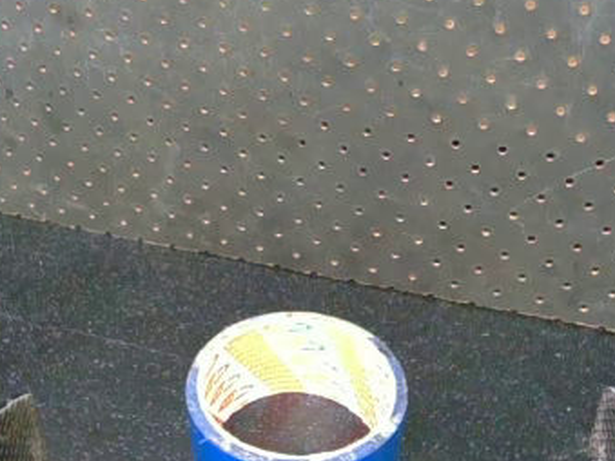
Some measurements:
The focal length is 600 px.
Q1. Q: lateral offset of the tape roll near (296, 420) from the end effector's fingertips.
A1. 14 mm left

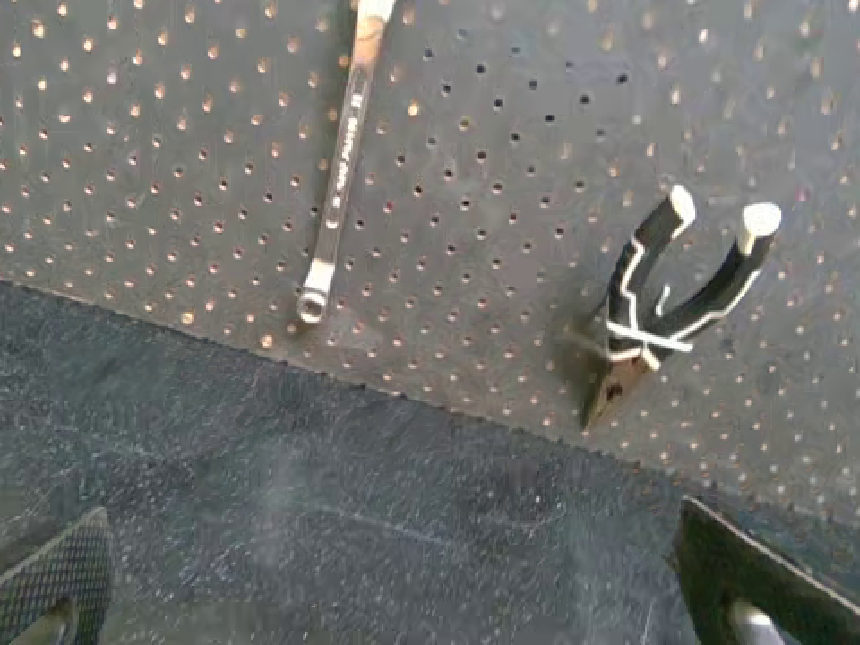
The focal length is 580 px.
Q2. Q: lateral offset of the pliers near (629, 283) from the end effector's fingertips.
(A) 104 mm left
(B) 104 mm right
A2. (B) 104 mm right

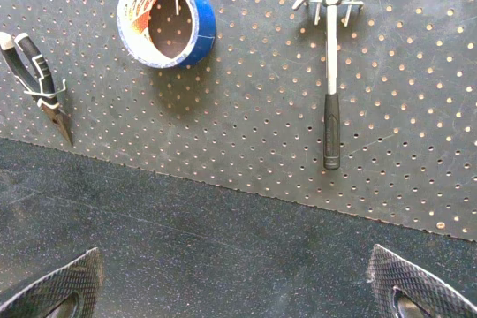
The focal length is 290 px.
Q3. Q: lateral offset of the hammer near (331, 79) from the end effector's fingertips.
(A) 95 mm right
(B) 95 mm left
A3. (A) 95 mm right

